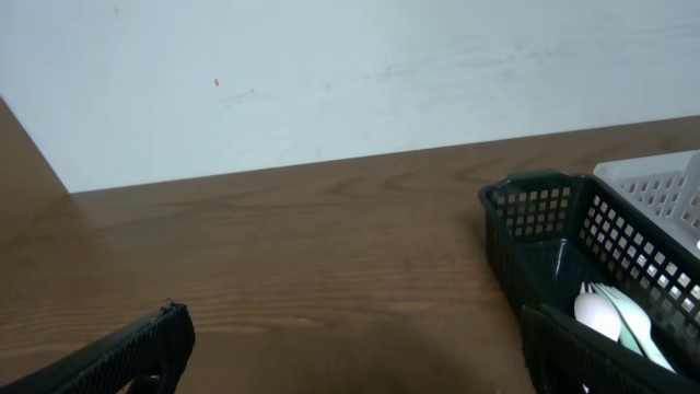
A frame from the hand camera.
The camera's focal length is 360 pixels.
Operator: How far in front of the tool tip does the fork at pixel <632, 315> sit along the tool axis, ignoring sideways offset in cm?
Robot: Around 15.8 cm
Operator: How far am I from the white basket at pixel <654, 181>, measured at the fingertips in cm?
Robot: Around 44.9 cm
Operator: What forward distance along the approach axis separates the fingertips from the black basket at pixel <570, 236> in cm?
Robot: Around 27.5 cm
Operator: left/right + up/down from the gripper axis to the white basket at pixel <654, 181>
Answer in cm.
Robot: 33.4 cm to the right, 8.3 cm down
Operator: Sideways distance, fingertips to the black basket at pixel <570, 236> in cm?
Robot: 25.0 cm to the right
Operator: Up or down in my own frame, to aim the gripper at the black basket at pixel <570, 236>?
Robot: Down
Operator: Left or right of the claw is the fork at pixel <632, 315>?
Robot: Right
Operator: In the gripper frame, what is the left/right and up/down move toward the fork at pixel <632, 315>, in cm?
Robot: 24.2 cm to the right, 15.3 cm down
